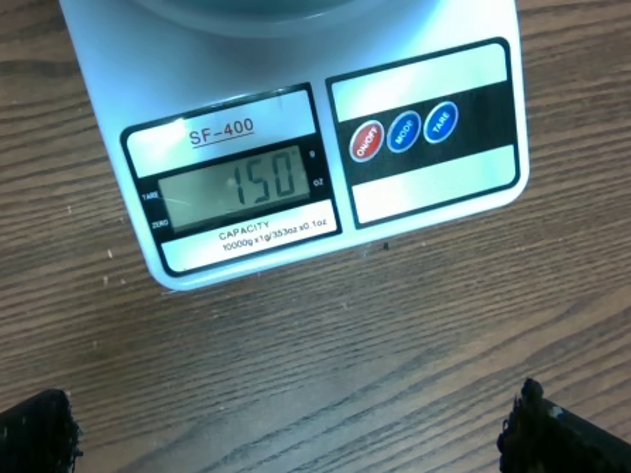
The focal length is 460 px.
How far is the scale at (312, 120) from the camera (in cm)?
16.8
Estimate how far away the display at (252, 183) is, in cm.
16.4
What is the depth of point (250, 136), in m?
0.161
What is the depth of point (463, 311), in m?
0.202
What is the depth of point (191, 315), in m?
0.190
